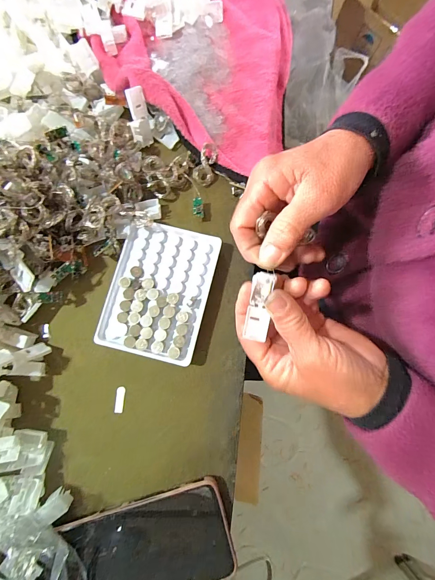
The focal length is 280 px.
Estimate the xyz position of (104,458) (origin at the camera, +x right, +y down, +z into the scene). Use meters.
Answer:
(-0.107, 0.159, 0.266)

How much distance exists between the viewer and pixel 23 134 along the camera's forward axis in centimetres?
27.6

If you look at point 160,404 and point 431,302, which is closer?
point 431,302

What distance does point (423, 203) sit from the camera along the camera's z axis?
213mm

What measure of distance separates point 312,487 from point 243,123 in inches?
41.64

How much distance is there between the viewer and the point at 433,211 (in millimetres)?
206

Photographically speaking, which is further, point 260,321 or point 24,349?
point 24,349

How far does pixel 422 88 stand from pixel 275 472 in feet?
3.394

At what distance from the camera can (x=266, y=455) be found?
94.2 centimetres

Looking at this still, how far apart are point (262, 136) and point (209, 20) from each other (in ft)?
0.533

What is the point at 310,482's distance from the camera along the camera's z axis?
920 mm

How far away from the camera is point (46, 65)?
286mm

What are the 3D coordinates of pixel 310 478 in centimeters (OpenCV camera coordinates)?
(30.4, 61.5, 92.6)

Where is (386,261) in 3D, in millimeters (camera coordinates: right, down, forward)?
(142, -24, 237)

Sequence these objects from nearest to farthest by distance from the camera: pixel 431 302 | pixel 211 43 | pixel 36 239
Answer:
pixel 431 302, pixel 36 239, pixel 211 43

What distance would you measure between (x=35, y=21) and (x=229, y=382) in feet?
1.362

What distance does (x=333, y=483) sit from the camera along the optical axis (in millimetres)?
933

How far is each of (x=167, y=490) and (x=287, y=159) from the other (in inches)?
11.66

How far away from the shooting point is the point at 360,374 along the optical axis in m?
0.205

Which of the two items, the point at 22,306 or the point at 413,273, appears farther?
the point at 22,306

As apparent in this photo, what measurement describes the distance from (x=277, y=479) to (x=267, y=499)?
6.5 centimetres

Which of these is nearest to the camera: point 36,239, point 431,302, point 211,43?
point 431,302

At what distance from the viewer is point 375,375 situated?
21.1cm
